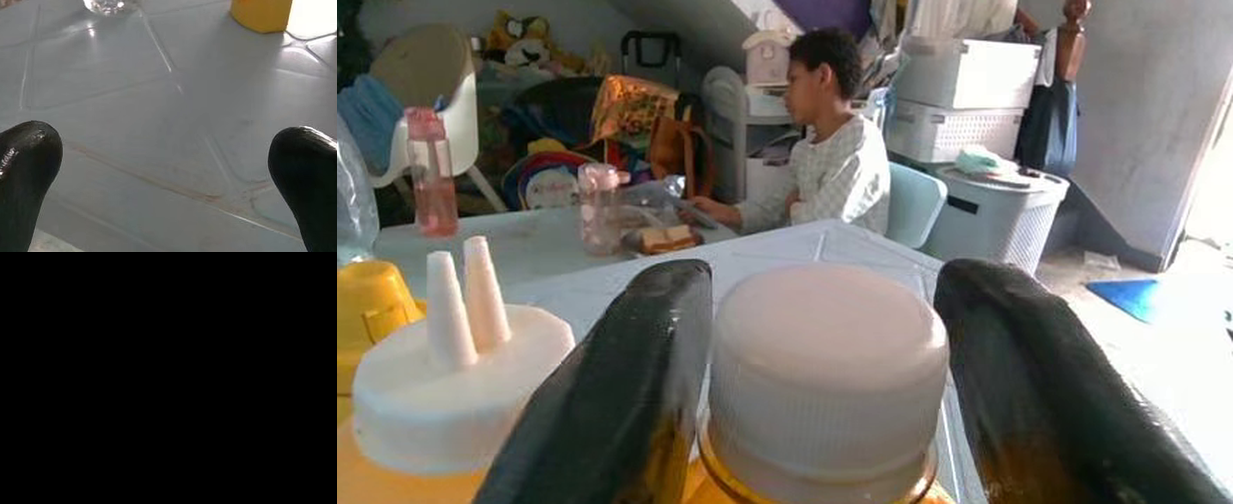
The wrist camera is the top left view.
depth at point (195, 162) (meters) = 0.187
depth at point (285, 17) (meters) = 0.303
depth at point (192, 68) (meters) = 0.263
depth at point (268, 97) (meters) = 0.233
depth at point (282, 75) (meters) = 0.254
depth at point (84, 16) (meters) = 0.349
